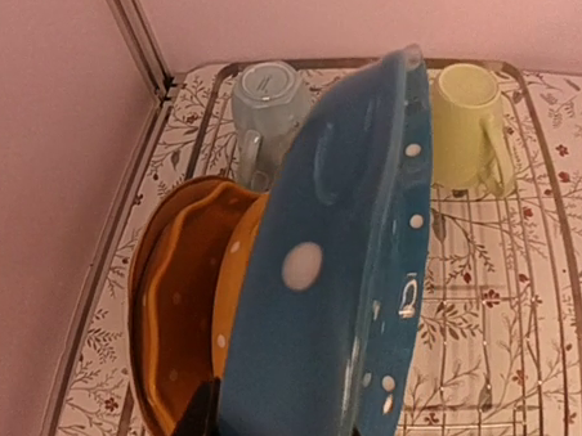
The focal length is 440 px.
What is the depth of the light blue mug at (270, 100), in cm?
39.2
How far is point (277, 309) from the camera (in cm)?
6.6
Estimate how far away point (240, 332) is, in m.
0.068
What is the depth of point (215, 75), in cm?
61.3
